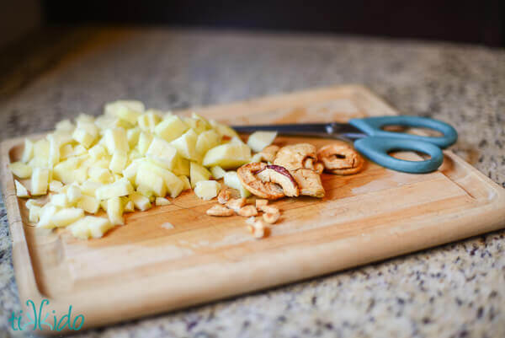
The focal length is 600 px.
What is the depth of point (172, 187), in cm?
43.8
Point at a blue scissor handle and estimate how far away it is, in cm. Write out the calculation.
Location: (407, 121)
Endpoints: (348, 122), (457, 135)
Span in the image = sqrt((457 - 348)^2 + (135 - 122)^2) = 110 px
Physical span: about 9.1 cm
Depth = focal length * physical span / span in the image = 600 * 9.1 / 110 = 49.6 cm
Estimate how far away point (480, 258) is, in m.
0.399
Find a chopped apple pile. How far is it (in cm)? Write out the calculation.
Location: (126, 166)
Endpoints: (15, 184), (273, 138)
Span in the image = sqrt((273 - 15)^2 + (184 - 138)^2) = 262 px
Physical span: about 19.7 cm
Depth = focal length * physical span / span in the image = 600 * 19.7 / 262 = 45.1 cm
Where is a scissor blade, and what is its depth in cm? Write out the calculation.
Location: (308, 131)
Endpoints: (232, 127), (364, 134)
Span in the image = sqrt((364 - 232)^2 + (134 - 127)^2) = 132 px
Physical span: about 11.1 cm
Depth = focal length * physical span / span in the image = 600 * 11.1 / 132 = 50.5 cm
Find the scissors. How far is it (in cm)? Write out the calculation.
Location: (378, 139)
Endpoints: (233, 127), (454, 142)
Span in the image = sqrt((454 - 233)^2 + (142 - 127)^2) = 222 px
Physical span: about 17.7 cm
Depth = focal length * physical span / span in the image = 600 * 17.7 / 222 = 47.8 cm
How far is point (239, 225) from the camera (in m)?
0.411
